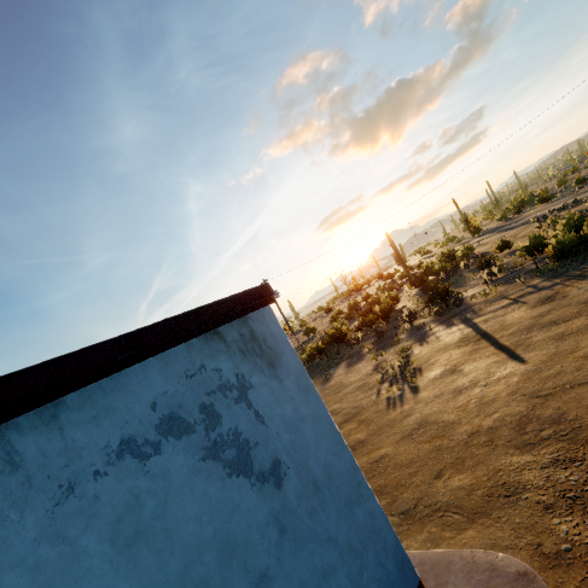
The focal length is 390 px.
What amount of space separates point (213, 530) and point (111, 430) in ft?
3.87

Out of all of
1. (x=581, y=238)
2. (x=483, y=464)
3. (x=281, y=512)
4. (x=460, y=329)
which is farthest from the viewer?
(x=581, y=238)

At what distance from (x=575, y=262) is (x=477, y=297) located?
206 inches

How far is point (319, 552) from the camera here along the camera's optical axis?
3679mm

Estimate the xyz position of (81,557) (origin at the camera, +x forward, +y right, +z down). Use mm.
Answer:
(2342, -1369, 1705)

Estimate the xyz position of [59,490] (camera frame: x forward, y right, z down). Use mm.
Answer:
(2436, -1539, 1305)

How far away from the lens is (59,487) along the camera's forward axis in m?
2.45

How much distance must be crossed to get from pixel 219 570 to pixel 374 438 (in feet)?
31.9

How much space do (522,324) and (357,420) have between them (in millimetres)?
7517

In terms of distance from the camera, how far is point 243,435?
3675 millimetres

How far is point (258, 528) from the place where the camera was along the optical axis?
3.33 meters

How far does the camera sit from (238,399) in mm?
3837

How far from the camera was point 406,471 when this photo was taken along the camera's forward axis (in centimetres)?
884

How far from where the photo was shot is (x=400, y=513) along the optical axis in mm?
7435

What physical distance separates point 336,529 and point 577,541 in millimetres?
3623

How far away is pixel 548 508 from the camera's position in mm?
5692

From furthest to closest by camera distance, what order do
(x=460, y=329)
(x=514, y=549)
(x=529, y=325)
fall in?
(x=460, y=329)
(x=529, y=325)
(x=514, y=549)

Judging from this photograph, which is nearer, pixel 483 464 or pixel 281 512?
pixel 281 512

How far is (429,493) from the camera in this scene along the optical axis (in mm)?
7585

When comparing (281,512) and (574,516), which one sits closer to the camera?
(281,512)

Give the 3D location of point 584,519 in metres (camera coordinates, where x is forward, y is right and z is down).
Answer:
(5.17, 4.15, 3.24)

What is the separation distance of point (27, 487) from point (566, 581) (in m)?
5.99

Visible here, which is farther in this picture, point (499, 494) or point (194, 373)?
point (499, 494)
